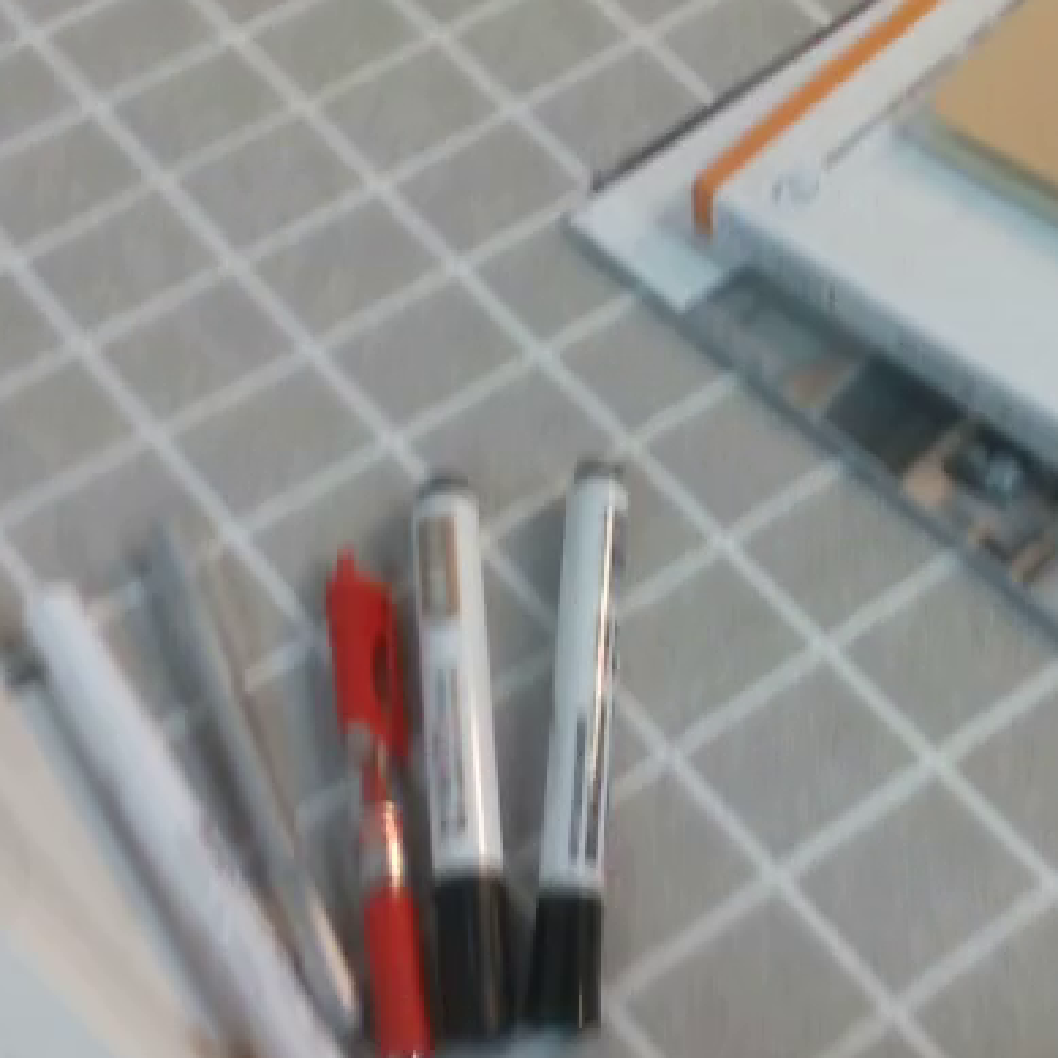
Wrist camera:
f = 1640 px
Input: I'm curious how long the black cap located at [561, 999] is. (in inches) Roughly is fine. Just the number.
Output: 1
